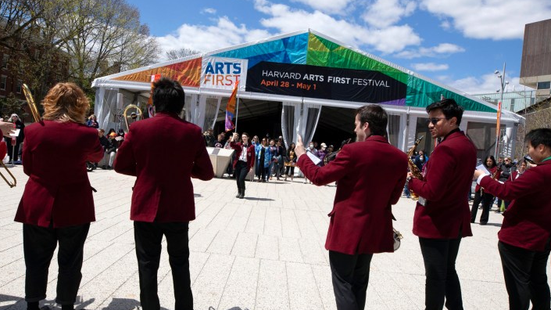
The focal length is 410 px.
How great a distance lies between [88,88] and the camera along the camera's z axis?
109 ft

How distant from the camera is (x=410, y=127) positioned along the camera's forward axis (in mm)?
18792

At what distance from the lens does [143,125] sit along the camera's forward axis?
275cm

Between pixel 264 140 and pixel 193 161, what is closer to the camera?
pixel 193 161

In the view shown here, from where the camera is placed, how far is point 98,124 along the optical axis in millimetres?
16738

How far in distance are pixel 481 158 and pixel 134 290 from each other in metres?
18.8

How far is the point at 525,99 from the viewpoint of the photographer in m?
43.9

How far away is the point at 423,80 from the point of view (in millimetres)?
18383

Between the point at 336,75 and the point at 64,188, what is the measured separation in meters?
16.7

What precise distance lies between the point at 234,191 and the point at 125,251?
724 centimetres

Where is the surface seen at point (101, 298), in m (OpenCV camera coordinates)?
(-1.48, 1.22, 3.37)

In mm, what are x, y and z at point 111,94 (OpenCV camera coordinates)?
(-7251, -2667, 17770)

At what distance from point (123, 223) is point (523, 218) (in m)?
5.24

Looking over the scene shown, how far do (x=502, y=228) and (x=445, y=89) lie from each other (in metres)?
16.2

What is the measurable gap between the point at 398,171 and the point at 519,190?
1.25 m

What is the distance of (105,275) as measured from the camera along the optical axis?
3901 mm

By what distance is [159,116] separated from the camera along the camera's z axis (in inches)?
111

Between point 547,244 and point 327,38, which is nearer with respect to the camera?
point 547,244

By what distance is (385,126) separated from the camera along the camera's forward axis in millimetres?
2807

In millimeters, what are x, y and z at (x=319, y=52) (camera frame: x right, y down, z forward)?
(1916, -4556, 18405)

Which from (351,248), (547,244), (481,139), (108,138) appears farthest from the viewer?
(481,139)

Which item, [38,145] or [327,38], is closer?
[38,145]

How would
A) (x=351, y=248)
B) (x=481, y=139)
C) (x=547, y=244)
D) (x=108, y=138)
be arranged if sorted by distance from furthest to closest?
(x=481, y=139) → (x=108, y=138) → (x=547, y=244) → (x=351, y=248)
